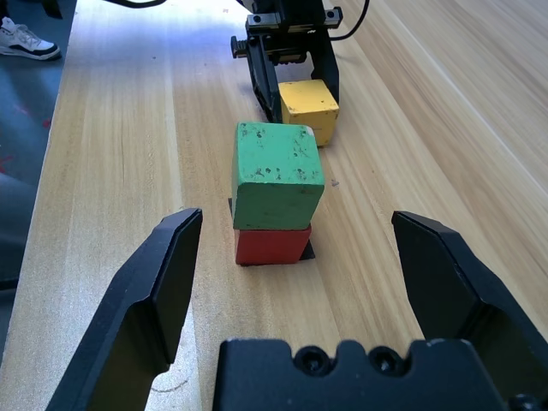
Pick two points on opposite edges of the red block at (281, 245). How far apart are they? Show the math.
Physical size ≈ 4.1 cm
Edge pixels: (236, 249), (306, 244)
Size in pixels = sqrt((306 - 236)^2 + (249 - 244)^2) = 70 px
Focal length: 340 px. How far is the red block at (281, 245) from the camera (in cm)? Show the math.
Depth = focal length * physical size / size in pixels = 340 * 4.1 / 70 = 19.9 cm
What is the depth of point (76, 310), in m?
0.18
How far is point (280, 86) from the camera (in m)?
0.27
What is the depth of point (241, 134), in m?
0.16
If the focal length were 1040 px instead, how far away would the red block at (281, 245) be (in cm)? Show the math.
Depth = focal length * physical size / size in pixels = 1040 * 4.1 / 70 = 60.9 cm
